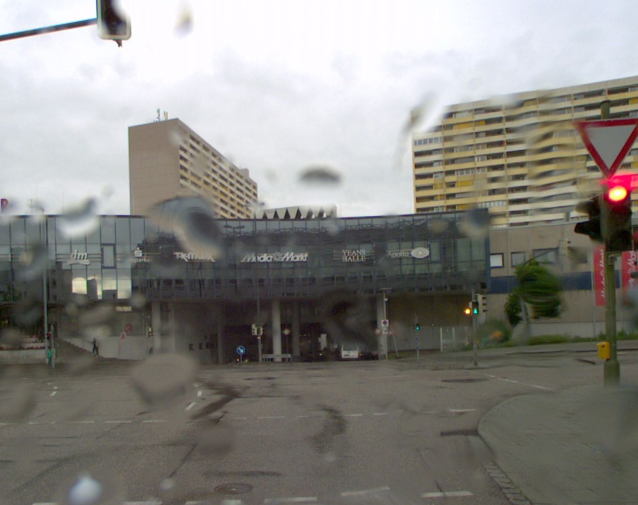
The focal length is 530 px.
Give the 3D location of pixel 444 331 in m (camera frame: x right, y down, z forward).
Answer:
(11.53, 7.44, 50.82)

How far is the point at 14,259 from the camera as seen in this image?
4006 centimetres

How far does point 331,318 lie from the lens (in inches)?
2264

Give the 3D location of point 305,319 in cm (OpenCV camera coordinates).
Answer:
(-174, 730, 5797)

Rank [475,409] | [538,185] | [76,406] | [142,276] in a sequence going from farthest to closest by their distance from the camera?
[142,276] > [76,406] > [475,409] > [538,185]

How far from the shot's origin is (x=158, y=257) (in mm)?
43596

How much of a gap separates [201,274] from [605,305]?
1478 inches

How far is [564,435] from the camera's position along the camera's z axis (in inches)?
280

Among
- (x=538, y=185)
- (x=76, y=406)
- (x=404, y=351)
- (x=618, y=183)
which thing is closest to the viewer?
(x=618, y=183)

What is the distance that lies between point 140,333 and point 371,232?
913 inches

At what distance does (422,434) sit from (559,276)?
167 feet

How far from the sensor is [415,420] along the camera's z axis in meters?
8.60

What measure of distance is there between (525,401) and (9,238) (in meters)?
41.7

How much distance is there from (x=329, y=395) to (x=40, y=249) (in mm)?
36372

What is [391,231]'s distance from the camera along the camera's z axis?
162 ft

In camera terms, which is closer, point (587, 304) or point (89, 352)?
point (89, 352)

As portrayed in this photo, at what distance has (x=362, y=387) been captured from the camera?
567 inches

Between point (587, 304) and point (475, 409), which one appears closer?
point (475, 409)

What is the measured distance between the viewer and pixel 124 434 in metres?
7.50

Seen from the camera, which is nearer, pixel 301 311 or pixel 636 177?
pixel 636 177

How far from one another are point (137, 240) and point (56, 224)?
6.59 metres

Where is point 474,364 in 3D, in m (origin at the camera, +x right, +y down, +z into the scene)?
(6.40, 4.70, 22.71)

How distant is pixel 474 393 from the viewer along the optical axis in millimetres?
12230
